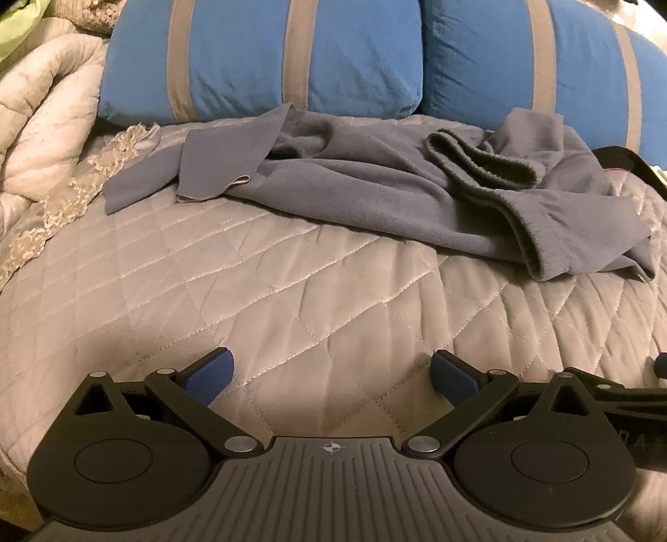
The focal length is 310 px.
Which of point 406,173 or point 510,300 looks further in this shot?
point 406,173

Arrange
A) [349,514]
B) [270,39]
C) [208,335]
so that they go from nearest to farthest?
[349,514], [208,335], [270,39]

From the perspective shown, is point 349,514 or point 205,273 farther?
point 205,273

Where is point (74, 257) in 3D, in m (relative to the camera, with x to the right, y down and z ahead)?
(-0.242, -0.022, 0.217)

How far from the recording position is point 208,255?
0.689 feet

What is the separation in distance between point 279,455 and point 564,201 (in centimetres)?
25.1

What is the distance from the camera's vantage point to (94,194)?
302mm

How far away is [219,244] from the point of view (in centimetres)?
21.8

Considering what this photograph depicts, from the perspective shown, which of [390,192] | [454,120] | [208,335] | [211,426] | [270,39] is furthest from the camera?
[454,120]

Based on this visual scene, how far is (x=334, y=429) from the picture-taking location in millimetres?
123

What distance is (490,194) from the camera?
0.663 ft

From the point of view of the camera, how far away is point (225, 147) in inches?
11.22

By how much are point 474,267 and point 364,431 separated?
0.449 feet

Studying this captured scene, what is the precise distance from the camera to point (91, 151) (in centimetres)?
41.5

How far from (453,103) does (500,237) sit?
32.3cm

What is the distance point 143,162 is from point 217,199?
5.76 inches

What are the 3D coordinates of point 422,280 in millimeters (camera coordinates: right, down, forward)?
(58, 0, 189)

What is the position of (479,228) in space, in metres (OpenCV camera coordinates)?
(0.113, -0.040, 0.214)

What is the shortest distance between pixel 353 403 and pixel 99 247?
25.8 centimetres

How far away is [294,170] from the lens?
242 millimetres

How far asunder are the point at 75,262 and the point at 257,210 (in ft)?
0.598

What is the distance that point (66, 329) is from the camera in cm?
15.7

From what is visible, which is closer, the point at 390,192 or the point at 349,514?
the point at 349,514
